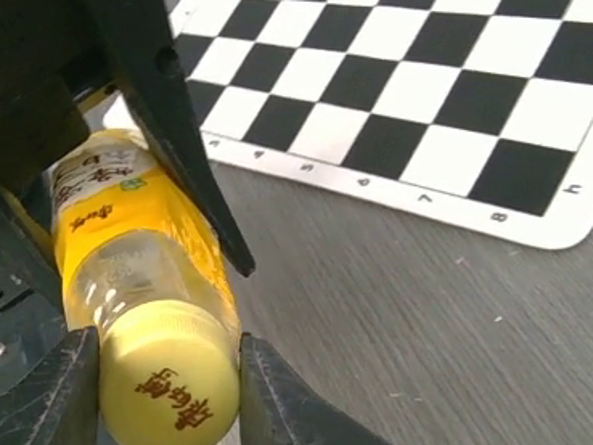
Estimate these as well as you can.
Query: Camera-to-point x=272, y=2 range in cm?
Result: 49.3
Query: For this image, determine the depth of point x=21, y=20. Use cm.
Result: 18.5
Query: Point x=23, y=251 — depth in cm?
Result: 20.1
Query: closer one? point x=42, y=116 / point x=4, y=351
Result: point x=42, y=116
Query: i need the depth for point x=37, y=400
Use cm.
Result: 9.6
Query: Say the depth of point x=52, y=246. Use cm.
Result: 21.2
